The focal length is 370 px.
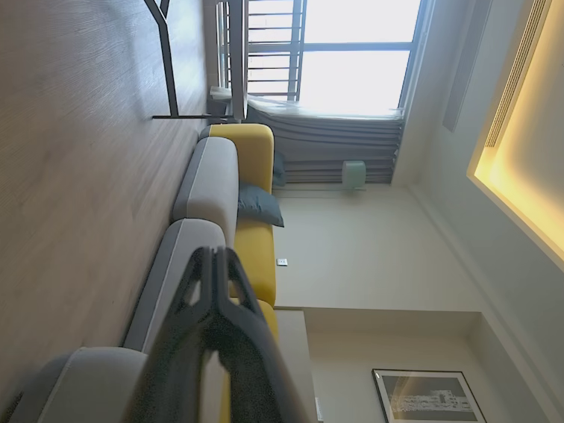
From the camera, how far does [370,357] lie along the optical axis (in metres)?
2.59

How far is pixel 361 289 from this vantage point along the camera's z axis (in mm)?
2771

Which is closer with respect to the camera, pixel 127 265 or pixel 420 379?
pixel 127 265

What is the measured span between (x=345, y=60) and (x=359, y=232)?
1.71 meters

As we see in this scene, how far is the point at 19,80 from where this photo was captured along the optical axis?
0.70 meters

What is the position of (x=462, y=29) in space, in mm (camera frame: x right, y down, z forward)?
(1521, -1560, 3330)

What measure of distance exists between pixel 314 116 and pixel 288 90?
428 millimetres

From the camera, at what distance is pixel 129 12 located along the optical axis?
53.41 inches

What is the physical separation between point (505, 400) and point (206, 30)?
11.631ft

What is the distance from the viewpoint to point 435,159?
12.332ft

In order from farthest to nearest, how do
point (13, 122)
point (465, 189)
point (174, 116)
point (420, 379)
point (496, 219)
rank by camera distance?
point (465, 189)
point (496, 219)
point (420, 379)
point (174, 116)
point (13, 122)

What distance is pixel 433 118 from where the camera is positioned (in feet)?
12.23

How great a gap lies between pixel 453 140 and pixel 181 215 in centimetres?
264.5

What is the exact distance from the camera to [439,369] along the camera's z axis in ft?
8.46

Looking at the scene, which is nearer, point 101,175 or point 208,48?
point 101,175

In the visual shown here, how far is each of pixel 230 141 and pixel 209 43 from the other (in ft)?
3.70

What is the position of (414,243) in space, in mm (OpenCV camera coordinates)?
(1100, 271, 3295)

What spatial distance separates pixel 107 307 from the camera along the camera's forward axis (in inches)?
45.87

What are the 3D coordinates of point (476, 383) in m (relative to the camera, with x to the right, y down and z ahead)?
(1.233, 1.104, 2.519)

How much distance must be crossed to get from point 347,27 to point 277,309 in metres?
2.69

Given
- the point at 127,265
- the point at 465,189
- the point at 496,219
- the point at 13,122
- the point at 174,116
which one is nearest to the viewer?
the point at 13,122

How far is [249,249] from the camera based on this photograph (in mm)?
2558
